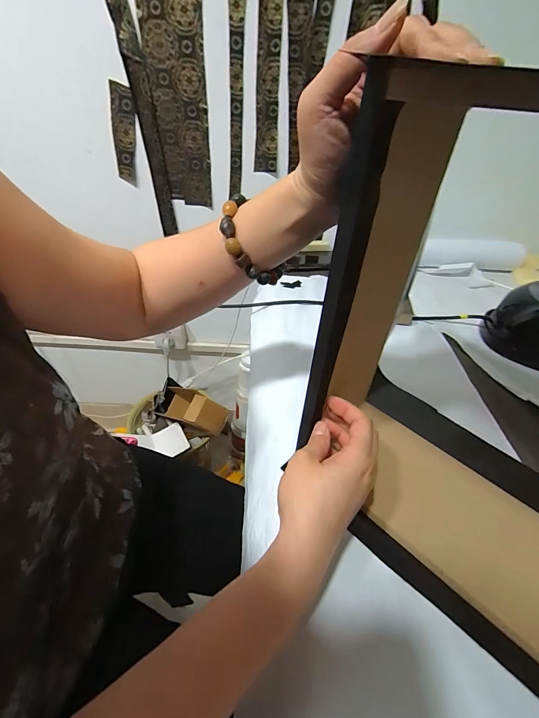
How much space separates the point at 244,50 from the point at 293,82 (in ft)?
0.34

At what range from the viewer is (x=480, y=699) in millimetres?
244

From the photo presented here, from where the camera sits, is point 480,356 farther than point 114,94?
No

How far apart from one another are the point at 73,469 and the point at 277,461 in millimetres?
213

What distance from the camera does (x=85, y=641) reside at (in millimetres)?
296

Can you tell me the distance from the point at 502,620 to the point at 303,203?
36.3 centimetres

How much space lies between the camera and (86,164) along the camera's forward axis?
73.2 cm

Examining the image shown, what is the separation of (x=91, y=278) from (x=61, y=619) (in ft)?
0.93

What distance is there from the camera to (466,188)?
0.68 metres

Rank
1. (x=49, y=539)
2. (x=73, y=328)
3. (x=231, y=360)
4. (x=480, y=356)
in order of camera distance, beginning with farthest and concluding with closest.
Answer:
(x=231, y=360) → (x=480, y=356) → (x=73, y=328) → (x=49, y=539)

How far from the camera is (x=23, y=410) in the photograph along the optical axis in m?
0.21

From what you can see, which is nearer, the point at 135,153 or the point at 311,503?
the point at 311,503

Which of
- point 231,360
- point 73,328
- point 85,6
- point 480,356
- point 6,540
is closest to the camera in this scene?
point 6,540

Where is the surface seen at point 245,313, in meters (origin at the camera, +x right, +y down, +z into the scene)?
(-0.068, -0.130, 0.964)

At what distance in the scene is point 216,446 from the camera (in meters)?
1.21

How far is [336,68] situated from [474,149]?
0.54 m

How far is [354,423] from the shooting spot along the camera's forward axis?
0.981 ft

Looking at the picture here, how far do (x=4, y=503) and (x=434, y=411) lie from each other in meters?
0.46

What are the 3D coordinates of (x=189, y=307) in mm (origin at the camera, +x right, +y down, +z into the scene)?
(-84, -53, 352)

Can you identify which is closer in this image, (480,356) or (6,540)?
(6,540)

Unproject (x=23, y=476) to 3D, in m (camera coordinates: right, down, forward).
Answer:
(-0.157, 0.075, 0.212)

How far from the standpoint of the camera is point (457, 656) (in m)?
0.26

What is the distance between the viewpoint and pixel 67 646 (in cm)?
28.0
